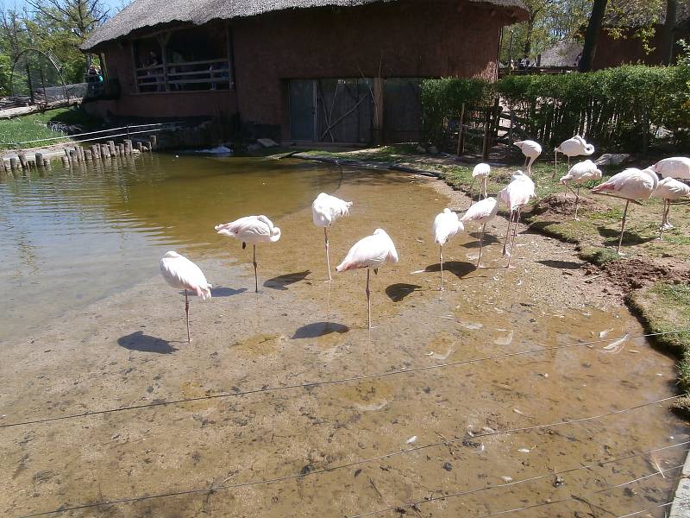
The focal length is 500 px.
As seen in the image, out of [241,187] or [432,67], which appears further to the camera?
[432,67]

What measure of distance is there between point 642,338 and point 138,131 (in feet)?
73.6

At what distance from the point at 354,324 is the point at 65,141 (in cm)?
1995

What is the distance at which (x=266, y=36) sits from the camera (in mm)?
19922

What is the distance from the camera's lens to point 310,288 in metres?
6.27

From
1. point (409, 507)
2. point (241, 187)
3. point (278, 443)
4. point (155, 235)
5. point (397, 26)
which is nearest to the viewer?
point (409, 507)

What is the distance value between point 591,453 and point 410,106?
1711 cm

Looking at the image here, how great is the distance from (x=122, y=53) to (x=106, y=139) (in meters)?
6.56

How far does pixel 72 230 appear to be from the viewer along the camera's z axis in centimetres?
899

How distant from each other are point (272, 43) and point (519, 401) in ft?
62.9

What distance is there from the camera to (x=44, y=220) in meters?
9.67

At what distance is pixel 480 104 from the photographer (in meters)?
15.2

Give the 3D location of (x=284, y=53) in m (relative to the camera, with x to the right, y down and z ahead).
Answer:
(-2.43, -8.18, 19.81)

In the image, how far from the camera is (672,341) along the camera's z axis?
454cm

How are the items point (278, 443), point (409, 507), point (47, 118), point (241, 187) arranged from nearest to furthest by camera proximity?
point (409, 507)
point (278, 443)
point (241, 187)
point (47, 118)

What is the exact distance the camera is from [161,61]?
2744 centimetres

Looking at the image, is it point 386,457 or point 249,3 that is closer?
point 386,457

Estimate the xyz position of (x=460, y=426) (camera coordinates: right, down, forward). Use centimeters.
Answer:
(85, 124, 368)

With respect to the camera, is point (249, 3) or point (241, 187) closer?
point (241, 187)

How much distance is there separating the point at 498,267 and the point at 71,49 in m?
49.7

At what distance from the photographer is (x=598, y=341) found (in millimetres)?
4793

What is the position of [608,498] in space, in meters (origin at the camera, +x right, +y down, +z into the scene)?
(1.60, 1.45, 3.01)

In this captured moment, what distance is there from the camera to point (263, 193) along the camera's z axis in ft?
39.0
